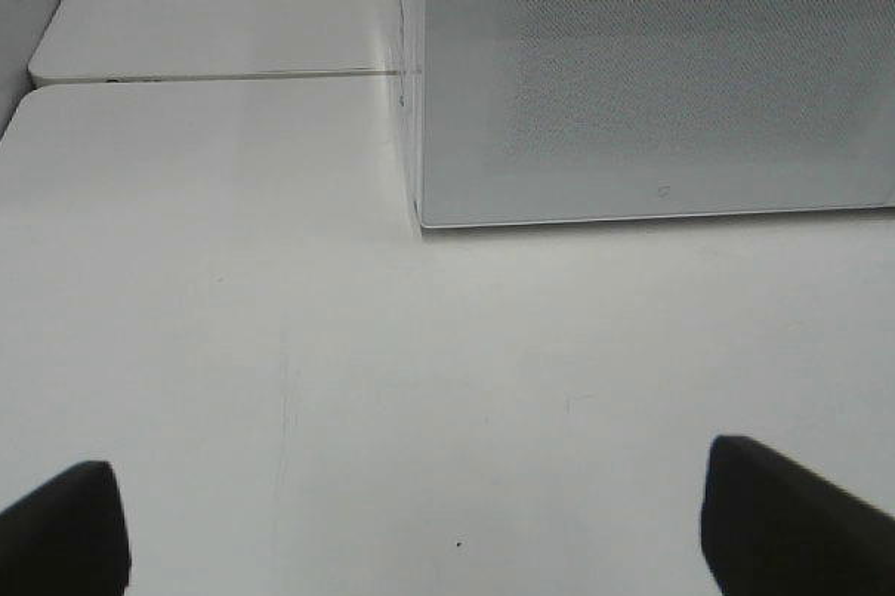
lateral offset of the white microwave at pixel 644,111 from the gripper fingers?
right 152mm
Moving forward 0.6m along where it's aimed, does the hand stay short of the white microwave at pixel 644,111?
no
